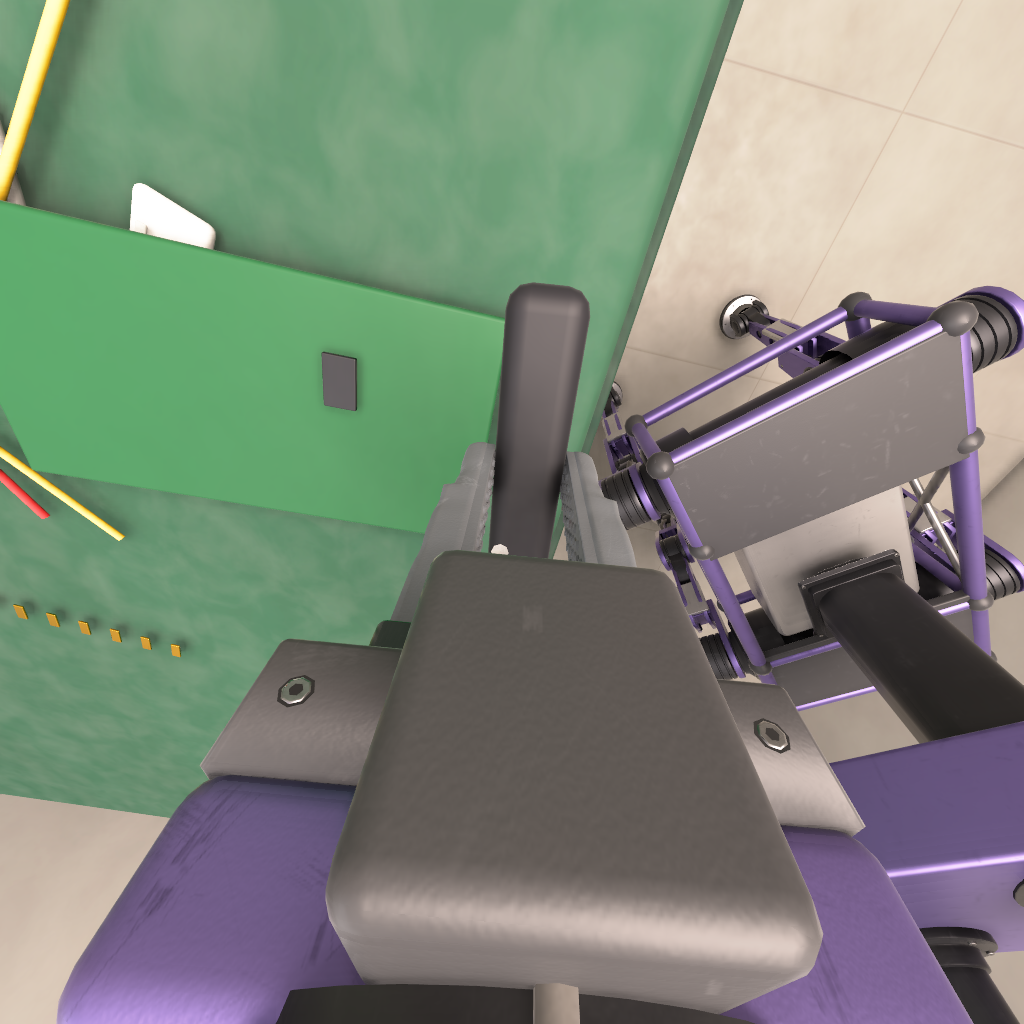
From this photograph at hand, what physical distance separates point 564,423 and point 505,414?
0.85 inches

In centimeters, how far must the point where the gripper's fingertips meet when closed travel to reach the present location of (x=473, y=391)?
13.2

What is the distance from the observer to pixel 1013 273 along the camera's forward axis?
872 mm

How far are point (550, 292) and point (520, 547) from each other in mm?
97

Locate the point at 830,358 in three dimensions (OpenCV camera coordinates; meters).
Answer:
(0.438, -0.211, 0.550)

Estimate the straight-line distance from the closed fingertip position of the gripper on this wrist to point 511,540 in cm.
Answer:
3.3

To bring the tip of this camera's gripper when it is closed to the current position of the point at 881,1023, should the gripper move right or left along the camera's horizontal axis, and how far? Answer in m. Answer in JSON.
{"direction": "right", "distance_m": 0.025}

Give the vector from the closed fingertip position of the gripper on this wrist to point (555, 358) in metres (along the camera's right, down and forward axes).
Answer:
(0.007, -0.031, -0.036)

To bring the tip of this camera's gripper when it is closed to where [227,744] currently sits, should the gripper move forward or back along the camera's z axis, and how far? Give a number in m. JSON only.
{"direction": "back", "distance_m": 0.118}

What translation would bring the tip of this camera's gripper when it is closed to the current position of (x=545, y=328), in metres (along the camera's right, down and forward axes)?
(0.004, -0.039, -0.040)

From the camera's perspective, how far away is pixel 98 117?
218 mm

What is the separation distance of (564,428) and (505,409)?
0.023 meters

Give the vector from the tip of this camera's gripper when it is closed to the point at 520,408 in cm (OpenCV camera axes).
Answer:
(-0.4, -1.7, -2.6)

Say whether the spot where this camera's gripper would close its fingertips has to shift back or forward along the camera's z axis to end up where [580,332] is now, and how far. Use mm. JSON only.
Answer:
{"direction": "back", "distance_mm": 39}

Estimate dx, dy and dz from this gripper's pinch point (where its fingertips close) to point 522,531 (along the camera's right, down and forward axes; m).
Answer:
(-0.002, 0.028, 0.001)

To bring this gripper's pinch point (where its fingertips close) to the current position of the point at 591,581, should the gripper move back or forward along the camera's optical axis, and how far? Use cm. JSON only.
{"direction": "back", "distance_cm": 11.9}

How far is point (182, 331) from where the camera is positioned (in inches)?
10.04

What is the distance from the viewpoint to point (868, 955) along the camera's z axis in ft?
0.125

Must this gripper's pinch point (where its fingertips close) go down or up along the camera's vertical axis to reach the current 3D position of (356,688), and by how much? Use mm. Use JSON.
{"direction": "down", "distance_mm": 45}

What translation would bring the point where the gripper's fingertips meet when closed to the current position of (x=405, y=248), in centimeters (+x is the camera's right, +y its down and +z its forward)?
(-7.2, -14.1, 7.5)
